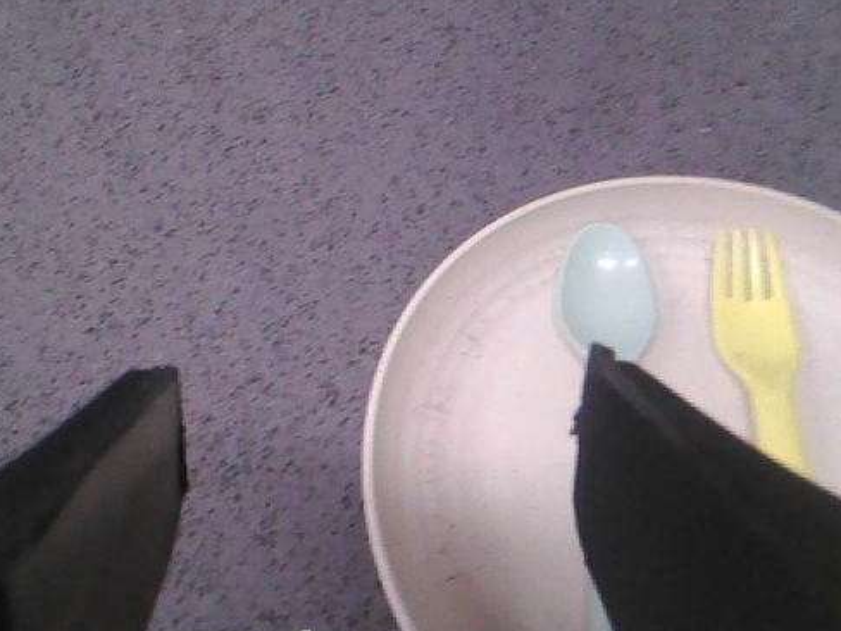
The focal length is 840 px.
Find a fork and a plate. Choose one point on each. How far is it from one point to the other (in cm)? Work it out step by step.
Fork: pixel (750, 307), depth ≈ 28.9 cm
Plate: pixel (474, 393), depth ≈ 28.7 cm
Gap in the image plane ≈ 9.8 cm
Depth gap = 28.9 - 28.7 = 0.2 cm
Straight-line distance = √(gap in the image plane² + depth gap²) = √(9.8² + 0.2²) = 9.8 cm
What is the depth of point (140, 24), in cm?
40.6
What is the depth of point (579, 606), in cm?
24.7
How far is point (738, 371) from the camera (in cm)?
28.0
